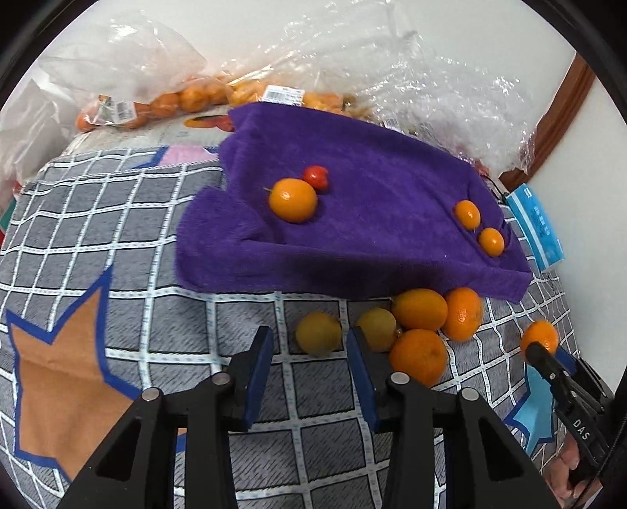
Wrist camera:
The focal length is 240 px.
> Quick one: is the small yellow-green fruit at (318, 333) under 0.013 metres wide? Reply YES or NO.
NO
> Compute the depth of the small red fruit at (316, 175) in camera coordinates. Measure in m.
0.185
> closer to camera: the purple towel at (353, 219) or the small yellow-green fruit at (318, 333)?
small yellow-green fruit
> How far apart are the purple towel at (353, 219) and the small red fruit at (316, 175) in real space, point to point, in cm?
4.8
